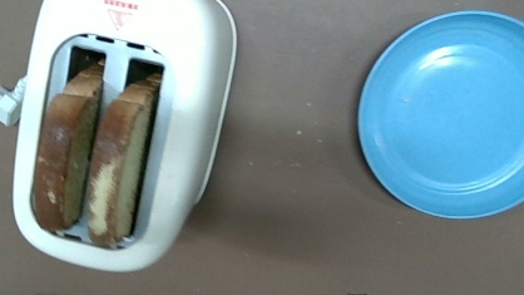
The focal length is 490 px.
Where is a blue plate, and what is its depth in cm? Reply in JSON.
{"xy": [469, 102], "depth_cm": 47.0}
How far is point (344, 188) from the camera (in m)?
0.50
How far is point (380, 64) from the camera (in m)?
0.46
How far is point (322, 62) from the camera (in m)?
0.48
